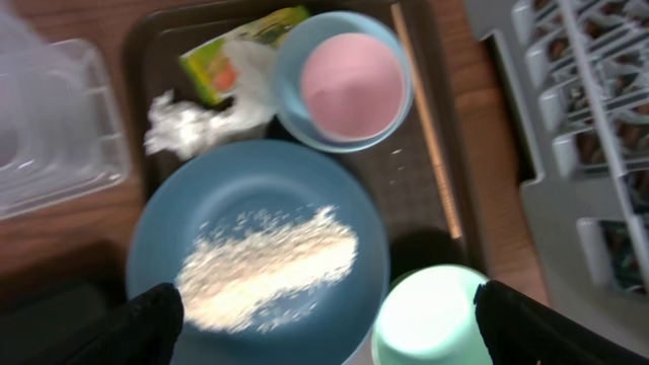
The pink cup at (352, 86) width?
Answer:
About 7 centimeters, judging by the image.
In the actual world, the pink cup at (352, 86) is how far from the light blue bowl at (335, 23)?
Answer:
Roughly 8 centimeters.
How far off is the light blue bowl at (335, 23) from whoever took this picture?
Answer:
Approximately 28 centimeters.
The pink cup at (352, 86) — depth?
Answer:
It's roughly 23 centimeters from the lens.
